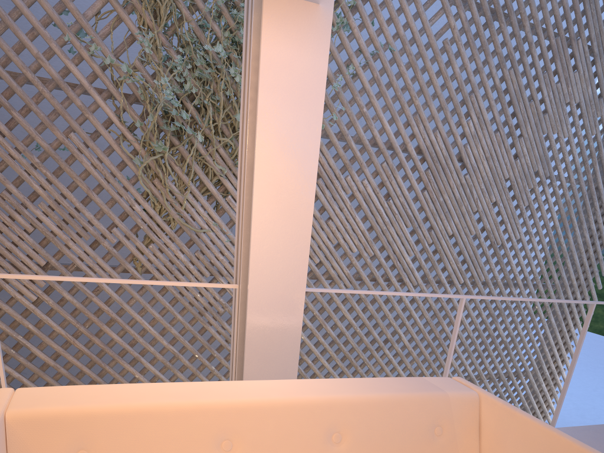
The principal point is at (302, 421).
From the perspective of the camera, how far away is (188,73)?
2228mm

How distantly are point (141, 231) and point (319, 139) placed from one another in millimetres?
3034

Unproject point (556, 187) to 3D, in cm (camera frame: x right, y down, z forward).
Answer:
(185, -170, 352)

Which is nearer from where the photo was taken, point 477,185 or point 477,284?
point 477,185

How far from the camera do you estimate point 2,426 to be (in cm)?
75

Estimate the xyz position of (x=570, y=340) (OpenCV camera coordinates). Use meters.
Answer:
(2.44, -0.74, 4.41)

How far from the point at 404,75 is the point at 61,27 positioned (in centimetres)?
175

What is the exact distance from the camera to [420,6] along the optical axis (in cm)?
260

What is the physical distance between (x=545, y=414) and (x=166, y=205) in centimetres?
385

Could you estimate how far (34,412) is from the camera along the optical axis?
777 millimetres

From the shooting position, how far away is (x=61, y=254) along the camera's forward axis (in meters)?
2.38

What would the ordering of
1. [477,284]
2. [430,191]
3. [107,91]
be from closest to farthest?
[107,91] → [430,191] → [477,284]

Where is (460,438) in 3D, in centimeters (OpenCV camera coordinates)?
(35, 4, 107)

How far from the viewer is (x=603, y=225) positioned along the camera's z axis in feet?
13.2

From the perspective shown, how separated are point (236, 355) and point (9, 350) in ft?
5.42

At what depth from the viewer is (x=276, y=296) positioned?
121 centimetres

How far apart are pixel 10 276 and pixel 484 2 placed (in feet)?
10.3

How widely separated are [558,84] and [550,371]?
2.25 metres

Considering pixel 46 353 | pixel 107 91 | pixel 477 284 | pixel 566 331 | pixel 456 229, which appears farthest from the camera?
pixel 566 331

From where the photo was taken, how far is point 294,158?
1.09 m

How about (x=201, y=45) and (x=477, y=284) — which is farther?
(x=477, y=284)

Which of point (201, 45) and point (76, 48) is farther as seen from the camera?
point (201, 45)

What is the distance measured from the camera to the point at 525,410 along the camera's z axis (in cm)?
447
